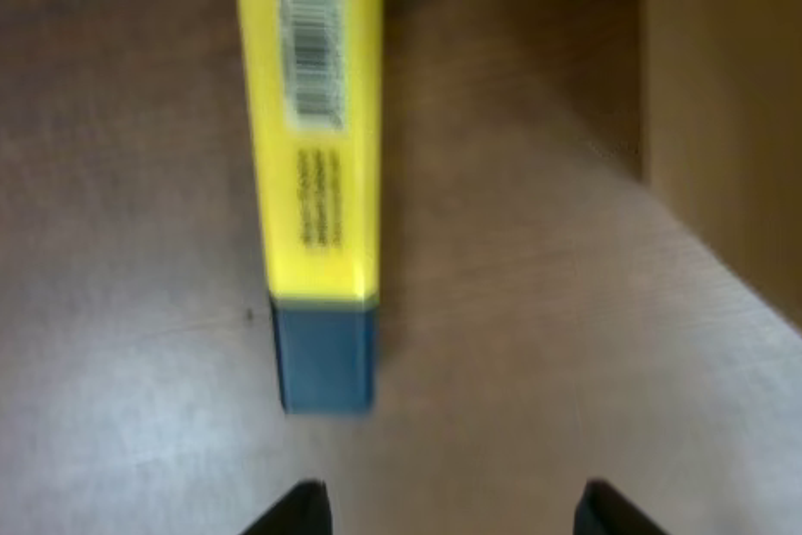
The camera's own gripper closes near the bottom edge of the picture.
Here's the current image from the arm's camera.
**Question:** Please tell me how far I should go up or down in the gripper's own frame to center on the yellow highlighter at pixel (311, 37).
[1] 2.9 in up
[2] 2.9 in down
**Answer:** [1] 2.9 in up

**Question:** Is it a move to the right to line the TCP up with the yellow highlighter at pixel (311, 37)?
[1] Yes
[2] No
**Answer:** [2] No

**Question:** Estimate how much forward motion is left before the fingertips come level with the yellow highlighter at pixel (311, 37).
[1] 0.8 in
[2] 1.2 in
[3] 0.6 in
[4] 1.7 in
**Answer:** [4] 1.7 in

